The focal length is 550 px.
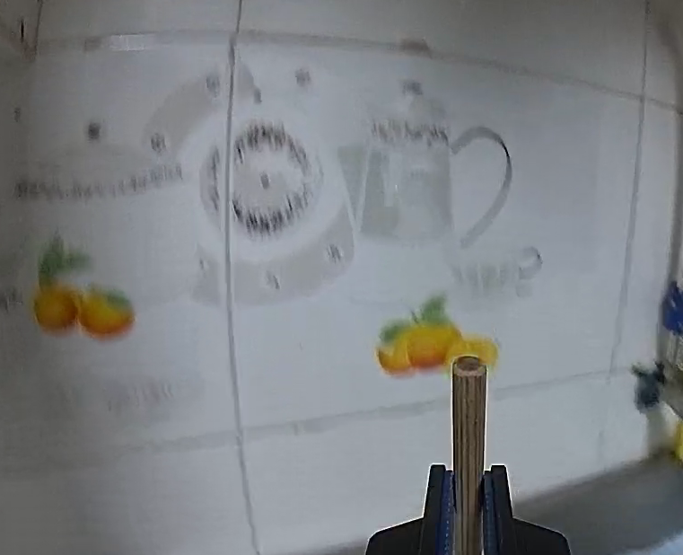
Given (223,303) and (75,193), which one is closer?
(75,193)

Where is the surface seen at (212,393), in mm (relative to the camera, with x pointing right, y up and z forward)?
(-85, -71, 344)

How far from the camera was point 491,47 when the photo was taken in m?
0.354

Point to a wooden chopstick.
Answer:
(467,444)

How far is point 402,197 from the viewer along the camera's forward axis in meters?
0.358

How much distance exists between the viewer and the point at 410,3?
1.086ft

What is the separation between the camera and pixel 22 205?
0.934 ft

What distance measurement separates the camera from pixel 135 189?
1.004 ft

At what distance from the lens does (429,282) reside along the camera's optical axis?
0.376 meters

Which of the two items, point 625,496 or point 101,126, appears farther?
point 625,496

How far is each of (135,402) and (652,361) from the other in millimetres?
452

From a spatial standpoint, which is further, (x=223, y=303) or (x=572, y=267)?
(x=572, y=267)

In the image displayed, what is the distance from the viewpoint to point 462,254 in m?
0.380

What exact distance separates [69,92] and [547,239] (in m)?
0.348

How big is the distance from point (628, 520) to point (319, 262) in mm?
416

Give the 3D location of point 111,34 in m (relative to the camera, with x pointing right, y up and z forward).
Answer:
(-0.140, 0.141, 0.282)

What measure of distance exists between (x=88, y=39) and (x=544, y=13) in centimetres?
31.1

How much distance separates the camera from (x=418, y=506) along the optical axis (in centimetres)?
41.1
